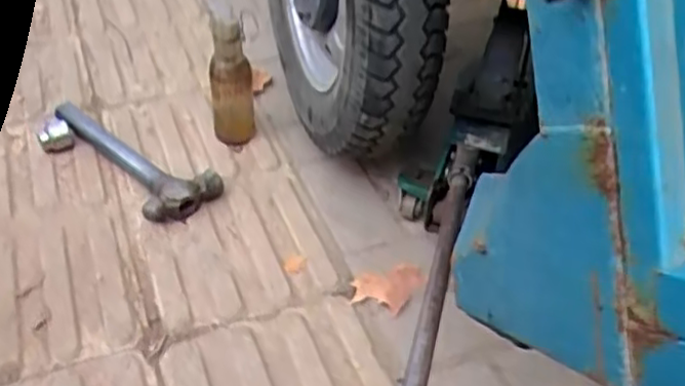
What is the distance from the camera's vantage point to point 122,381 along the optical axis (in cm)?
77.0

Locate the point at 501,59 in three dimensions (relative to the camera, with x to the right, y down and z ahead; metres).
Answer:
(0.222, -0.186, 0.998)

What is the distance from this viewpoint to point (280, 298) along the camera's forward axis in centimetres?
86.5

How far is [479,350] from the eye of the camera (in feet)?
2.63

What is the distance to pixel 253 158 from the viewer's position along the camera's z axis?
1061mm

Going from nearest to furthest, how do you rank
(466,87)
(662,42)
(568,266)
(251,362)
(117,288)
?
(662,42), (568,266), (251,362), (117,288), (466,87)

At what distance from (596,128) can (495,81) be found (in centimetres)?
60.6

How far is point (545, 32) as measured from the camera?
0.38 m

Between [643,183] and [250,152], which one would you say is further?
[250,152]

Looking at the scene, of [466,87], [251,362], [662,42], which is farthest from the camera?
[466,87]

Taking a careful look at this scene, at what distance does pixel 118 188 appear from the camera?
101.2cm

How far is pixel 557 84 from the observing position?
38.1 centimetres

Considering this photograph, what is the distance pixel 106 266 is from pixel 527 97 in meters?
0.66

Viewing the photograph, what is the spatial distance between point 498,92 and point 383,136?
0.21 meters

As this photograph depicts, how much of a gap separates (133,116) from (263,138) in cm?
22.0

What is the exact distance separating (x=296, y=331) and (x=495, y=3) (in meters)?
0.90

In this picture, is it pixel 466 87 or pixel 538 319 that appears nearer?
pixel 538 319

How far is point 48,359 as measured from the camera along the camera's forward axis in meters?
0.79

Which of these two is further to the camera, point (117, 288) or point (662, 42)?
point (117, 288)

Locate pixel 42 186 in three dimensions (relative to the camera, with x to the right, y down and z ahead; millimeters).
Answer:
(-429, -10, 1025)

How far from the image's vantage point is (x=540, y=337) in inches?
17.02

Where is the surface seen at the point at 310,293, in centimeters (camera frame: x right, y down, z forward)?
(-3.9, 12.2, 87.4)

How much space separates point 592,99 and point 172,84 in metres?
0.95
